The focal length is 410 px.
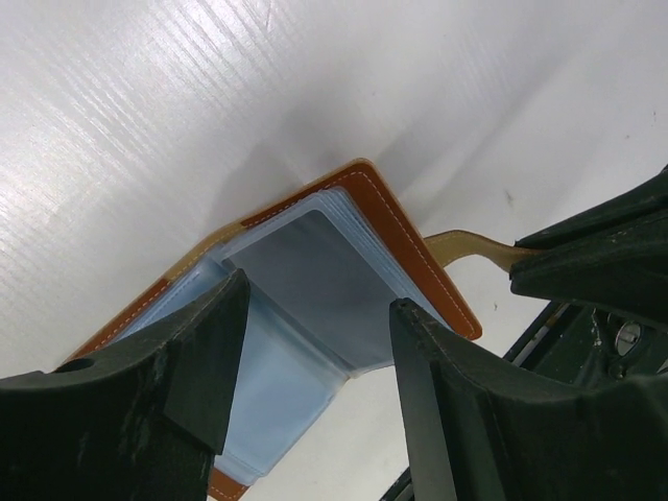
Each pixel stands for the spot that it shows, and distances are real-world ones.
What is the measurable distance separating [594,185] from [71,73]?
0.957 ft

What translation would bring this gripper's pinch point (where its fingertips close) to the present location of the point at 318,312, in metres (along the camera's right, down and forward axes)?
(-0.001, 0.004, 0.015)

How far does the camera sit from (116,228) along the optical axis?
15.3 cm

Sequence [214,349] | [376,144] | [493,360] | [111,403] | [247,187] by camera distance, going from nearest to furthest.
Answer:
[111,403] → [493,360] → [214,349] → [247,187] → [376,144]

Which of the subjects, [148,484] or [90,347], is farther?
[90,347]

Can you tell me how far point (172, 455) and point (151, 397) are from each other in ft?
0.058

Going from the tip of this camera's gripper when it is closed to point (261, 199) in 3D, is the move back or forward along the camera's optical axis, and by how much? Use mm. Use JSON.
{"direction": "forward", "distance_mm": 25}

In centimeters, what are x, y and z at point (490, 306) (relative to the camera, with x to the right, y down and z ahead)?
(9.4, 3.1, 24.9)

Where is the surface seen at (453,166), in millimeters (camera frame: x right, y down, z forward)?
(61, -47, 214)

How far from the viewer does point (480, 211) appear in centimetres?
22.9

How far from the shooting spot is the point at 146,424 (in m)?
0.072

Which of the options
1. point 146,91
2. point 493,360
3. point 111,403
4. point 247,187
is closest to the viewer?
point 111,403

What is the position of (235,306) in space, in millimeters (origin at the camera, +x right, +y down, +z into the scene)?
(-34, 17, 136)

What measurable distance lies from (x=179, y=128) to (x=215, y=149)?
0.015 m

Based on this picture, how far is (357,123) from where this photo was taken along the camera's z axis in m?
0.186

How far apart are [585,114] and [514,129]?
0.199ft

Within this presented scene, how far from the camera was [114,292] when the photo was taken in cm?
15.8

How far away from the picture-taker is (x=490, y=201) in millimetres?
230

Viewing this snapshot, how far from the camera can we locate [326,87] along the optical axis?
0.577 feet

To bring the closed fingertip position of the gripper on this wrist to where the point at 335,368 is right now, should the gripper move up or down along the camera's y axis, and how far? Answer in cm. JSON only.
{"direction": "down", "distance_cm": 3.5}

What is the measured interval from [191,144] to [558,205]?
0.723 ft

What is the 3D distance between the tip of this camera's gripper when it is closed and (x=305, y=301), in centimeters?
1.3

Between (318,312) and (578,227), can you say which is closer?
(578,227)

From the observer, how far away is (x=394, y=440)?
0.240 m

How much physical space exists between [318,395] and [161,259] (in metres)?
0.095

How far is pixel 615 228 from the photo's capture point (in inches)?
4.50
